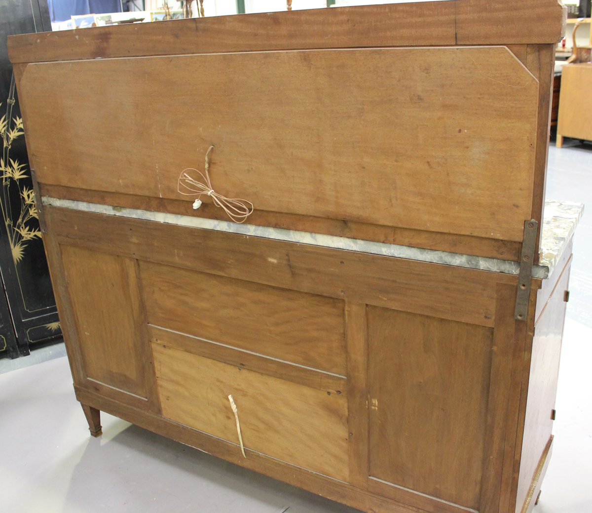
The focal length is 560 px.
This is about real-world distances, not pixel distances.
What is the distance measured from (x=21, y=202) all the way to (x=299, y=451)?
1904mm

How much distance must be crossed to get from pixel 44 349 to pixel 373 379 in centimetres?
212

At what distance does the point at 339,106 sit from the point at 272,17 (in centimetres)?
24

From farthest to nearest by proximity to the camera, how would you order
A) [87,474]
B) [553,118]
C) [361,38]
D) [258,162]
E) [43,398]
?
[553,118], [43,398], [87,474], [258,162], [361,38]

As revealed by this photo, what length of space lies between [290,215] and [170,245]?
1.42 feet

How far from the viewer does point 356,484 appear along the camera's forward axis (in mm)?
1507

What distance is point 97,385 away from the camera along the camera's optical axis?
6.68ft

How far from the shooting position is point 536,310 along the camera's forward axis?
3.67 feet

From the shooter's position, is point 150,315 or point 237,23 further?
point 150,315

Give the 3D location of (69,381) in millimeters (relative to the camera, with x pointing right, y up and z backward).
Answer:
(-1034, -571, -2553)

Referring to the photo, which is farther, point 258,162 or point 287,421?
point 287,421

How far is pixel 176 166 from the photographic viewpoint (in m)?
1.47

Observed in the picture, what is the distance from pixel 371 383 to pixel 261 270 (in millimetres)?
394

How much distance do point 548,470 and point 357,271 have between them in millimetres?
1138

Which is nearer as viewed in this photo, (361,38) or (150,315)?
(361,38)

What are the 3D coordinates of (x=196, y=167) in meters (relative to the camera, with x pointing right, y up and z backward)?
(-0.25, 0.23, -1.43)

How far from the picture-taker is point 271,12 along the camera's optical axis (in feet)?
3.87

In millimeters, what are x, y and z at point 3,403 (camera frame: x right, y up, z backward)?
(-1270, -635, -2428)

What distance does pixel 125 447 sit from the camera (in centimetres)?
210

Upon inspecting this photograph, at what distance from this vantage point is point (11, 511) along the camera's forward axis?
5.94ft

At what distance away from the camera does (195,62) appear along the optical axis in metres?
1.33

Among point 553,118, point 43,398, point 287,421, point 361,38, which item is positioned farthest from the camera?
point 553,118

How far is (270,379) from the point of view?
1555 mm
